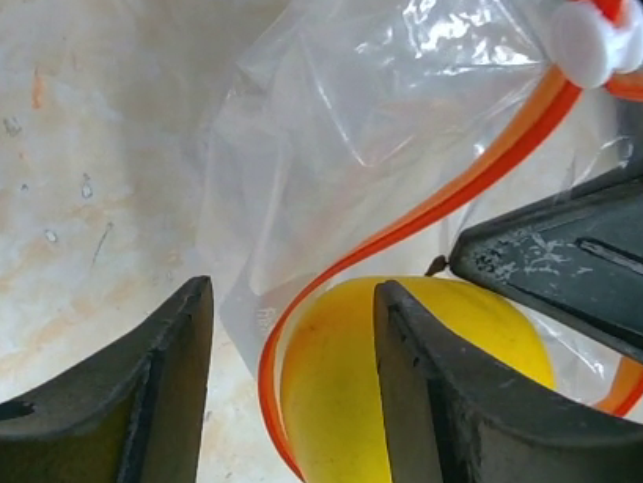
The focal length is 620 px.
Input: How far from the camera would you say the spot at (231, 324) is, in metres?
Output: Its depth is about 0.312 m.
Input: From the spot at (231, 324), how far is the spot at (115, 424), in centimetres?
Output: Around 24.2 cm, point to point.
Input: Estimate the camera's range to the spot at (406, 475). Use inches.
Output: The depth is 4.3 in.
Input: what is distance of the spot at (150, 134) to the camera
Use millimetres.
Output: 271 mm or so.
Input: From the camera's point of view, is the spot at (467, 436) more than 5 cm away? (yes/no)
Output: yes
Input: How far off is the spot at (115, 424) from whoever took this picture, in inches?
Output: 2.8 in from the camera.
